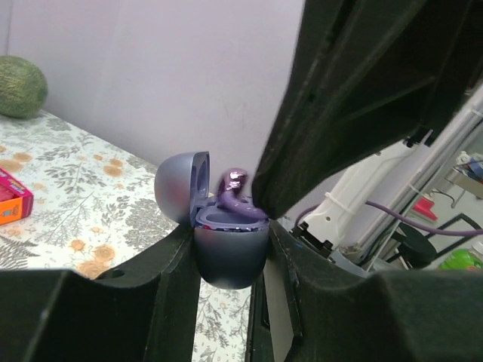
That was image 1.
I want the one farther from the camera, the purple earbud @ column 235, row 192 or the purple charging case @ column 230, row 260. purple earbud
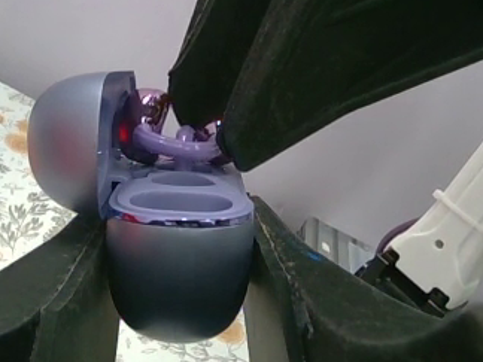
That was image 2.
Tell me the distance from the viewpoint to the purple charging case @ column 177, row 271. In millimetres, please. 98
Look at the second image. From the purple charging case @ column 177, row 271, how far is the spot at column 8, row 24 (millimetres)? 756
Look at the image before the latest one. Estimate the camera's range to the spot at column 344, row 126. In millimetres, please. 108
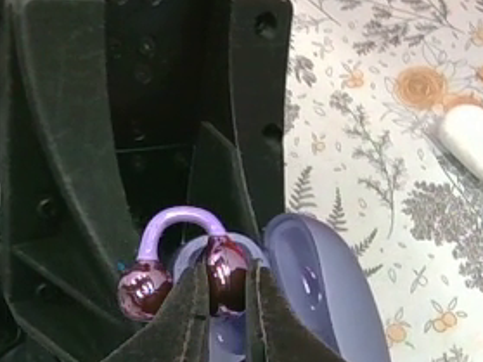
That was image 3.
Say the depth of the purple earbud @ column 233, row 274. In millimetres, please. 140
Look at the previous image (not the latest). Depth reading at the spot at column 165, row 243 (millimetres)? 97
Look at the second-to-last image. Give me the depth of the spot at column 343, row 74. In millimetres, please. 130
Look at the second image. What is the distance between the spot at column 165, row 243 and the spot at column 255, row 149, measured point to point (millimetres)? 38
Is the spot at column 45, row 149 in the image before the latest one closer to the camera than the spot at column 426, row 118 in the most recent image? yes
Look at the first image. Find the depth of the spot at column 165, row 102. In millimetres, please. 720
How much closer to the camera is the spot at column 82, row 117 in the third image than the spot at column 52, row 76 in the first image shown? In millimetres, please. 556
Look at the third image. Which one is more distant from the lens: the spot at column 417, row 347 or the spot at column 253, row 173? spot at column 417, row 347
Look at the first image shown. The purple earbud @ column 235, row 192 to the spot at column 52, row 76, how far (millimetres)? 804
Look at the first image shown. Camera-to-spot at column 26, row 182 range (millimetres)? 488
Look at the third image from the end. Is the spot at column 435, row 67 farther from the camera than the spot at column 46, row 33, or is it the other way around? spot at column 46, row 33
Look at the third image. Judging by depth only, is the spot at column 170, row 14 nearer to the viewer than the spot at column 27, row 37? no
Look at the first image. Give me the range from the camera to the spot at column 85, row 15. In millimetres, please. 664
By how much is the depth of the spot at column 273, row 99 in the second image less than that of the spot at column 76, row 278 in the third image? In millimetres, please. 63
